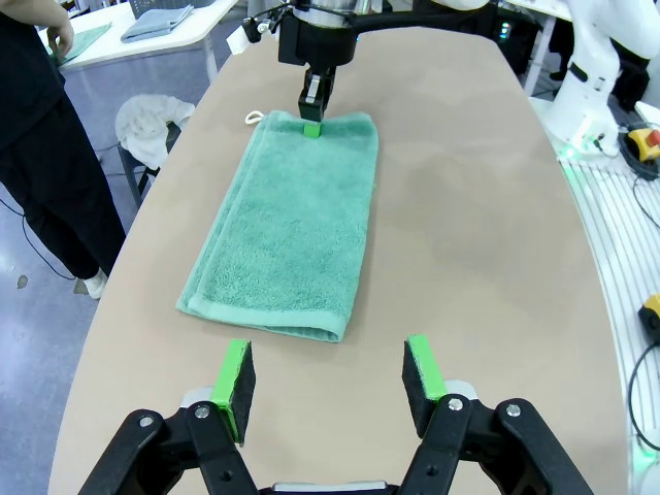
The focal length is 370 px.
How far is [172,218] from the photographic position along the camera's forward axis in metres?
0.44

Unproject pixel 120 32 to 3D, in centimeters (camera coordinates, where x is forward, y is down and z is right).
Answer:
(88.4, -68.6, -64.6)

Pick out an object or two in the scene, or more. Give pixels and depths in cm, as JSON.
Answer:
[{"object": "white cloth", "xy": [149, 119], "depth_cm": 124.5}, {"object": "white side table", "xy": [155, 48], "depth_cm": 79.5}]

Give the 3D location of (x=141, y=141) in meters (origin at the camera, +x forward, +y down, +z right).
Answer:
(1.234, -0.419, -0.698)

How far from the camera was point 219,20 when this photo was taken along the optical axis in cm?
88.5

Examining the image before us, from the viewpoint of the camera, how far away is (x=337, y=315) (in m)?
0.36

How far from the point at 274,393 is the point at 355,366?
7.8 cm

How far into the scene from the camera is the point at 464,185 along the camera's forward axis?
46.5cm

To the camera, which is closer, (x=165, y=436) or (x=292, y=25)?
(x=165, y=436)

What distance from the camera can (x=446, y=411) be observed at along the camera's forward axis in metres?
0.09

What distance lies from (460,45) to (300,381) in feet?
2.53

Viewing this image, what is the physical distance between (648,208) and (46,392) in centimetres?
204.8

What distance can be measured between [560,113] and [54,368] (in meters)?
1.90

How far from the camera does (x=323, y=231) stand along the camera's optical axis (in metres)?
0.42

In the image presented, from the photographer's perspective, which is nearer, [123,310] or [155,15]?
[123,310]

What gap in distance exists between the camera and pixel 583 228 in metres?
0.43

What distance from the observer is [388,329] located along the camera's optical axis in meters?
0.36

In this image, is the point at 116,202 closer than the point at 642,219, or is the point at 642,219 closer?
the point at 642,219
